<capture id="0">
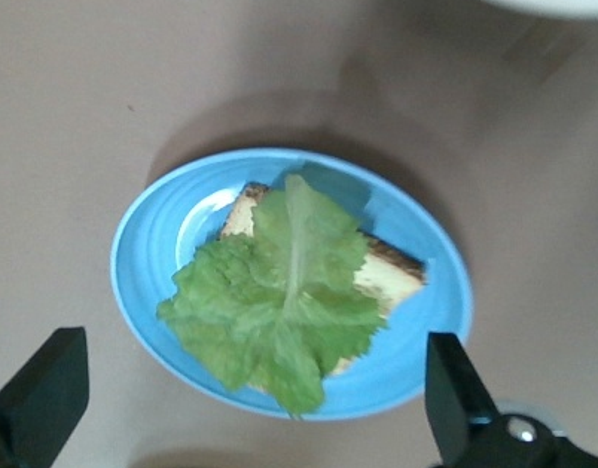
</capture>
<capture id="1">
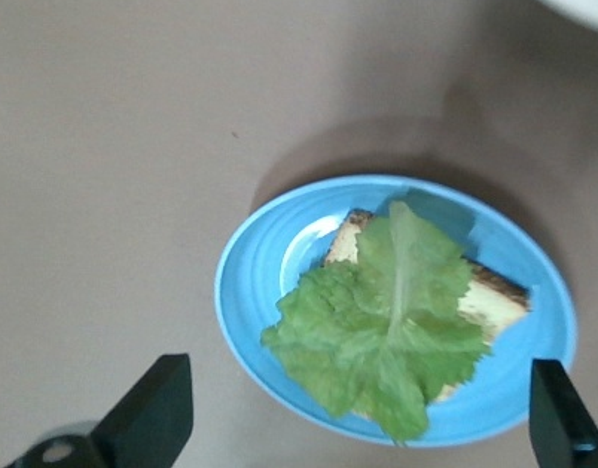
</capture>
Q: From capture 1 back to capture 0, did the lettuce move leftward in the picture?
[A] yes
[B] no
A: [A] yes
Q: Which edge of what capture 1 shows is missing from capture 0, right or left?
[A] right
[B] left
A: [B] left
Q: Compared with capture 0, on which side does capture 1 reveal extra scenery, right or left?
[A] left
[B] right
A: [A] left
